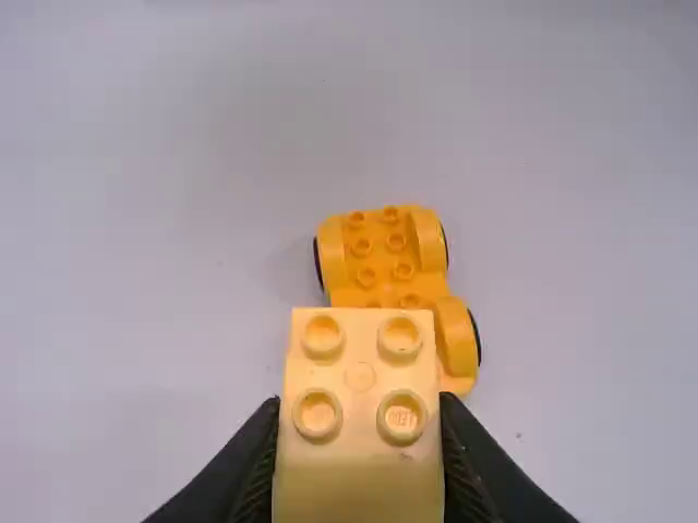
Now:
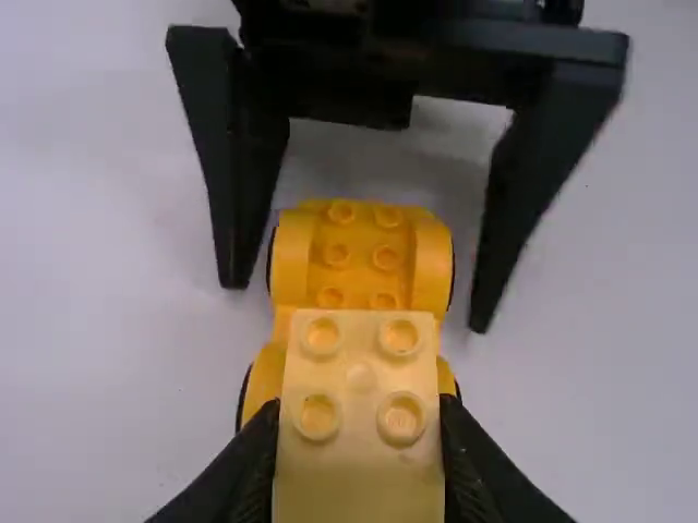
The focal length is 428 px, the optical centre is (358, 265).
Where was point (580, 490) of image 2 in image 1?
[576, 365]
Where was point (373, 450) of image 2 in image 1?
moved
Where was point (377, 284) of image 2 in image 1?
[394, 255]
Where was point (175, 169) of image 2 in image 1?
[220, 221]
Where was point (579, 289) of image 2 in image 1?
[540, 232]
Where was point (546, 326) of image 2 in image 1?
[523, 262]
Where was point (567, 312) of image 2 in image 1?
[535, 249]
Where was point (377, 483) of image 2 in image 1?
moved
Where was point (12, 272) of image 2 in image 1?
[123, 320]
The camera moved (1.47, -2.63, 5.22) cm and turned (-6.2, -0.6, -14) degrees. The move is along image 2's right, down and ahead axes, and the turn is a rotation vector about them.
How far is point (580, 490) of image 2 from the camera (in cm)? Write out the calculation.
In image 1: (576, 365)
Lens distortion: small
Corrected for the turn = (576, 365) rotated by (6.2, 0.6, 14) degrees = (551, 367)
Disparity in y = 367 - 490 = -123 px
Pixels from centre = 367 - 265 = 102 px
Depth = (focal length * move down - pixels from centre * move ahead) / disparity = (428 * (-2.63) - 102 * 5.22) / (-123) = (-1125.64 - 532.44) / (-123) = -1658.08 / (-123) = 13.5 cm
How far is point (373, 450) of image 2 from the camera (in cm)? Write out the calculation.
In image 1: it moved, so can't triangulate
Depth ≈ 8.1 cm
